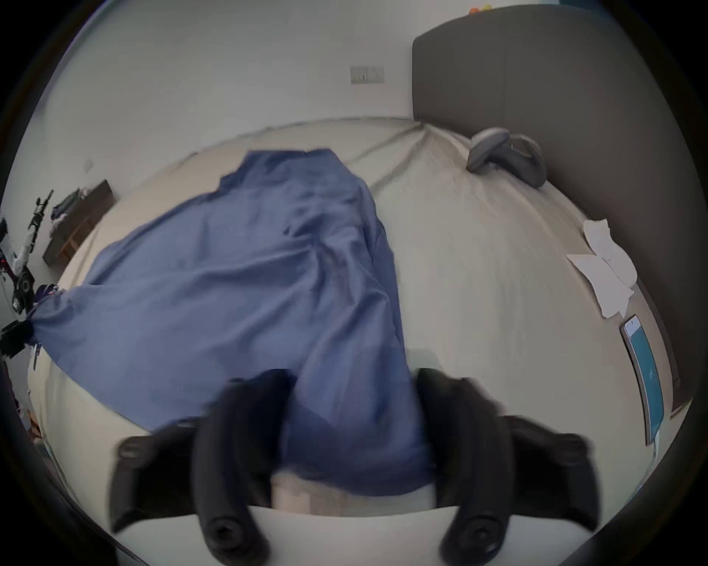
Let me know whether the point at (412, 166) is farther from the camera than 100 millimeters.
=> Yes
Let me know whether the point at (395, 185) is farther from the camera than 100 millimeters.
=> Yes
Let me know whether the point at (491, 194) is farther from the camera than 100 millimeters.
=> Yes
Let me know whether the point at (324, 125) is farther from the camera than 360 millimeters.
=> Yes
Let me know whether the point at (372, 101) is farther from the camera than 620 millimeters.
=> Yes
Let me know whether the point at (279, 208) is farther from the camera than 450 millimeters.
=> No
